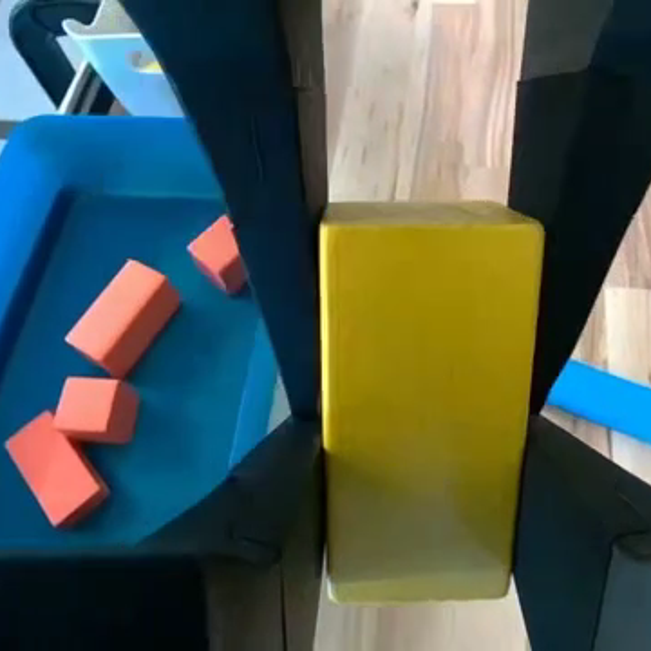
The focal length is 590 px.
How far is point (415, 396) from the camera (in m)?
0.082
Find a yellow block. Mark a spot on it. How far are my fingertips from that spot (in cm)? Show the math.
Where the fingertips would meet: at (414, 433), depth ≈ 11.0 cm
Yellow block: at (431, 264), depth ≈ 7.6 cm
Forward = object depth - fingertip depth = 7.6 - 11.0 = -3.4 cm
Right of the fingertips ≈ -0.1 cm
Down from the fingertips ≈ -2.8 cm
Total distance = sqrt(forward^2 + right^2 + down^2) = sqrt((-3.4)^2 + (-0.1)^2 + (-2.8)^2) = 4.4 cm
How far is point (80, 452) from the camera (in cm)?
32.1
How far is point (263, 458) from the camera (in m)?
0.081
